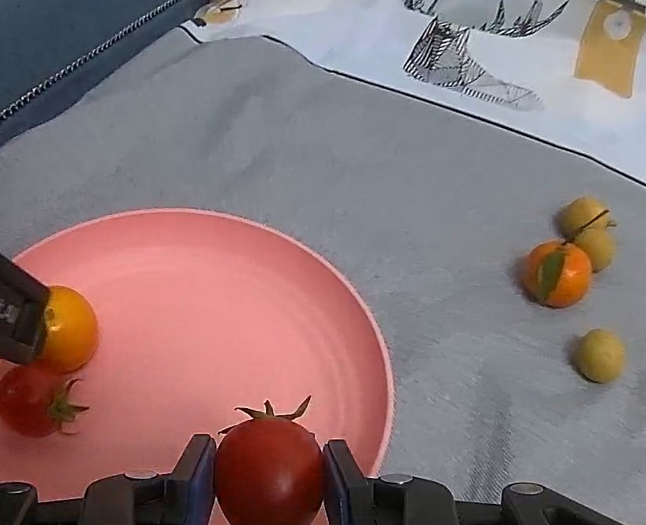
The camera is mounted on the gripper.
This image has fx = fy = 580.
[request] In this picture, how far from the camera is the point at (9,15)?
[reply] approx. 32.0 cm
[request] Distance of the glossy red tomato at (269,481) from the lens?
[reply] approx. 12.3 cm
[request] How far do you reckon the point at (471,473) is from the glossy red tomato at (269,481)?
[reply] approx. 14.3 cm
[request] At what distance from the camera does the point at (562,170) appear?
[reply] approx. 41.0 cm
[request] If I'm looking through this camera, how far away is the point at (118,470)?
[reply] approx. 21.8 cm
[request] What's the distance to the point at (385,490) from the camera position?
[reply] approx. 10.2 cm
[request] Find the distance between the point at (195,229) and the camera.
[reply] approx. 29.7 cm
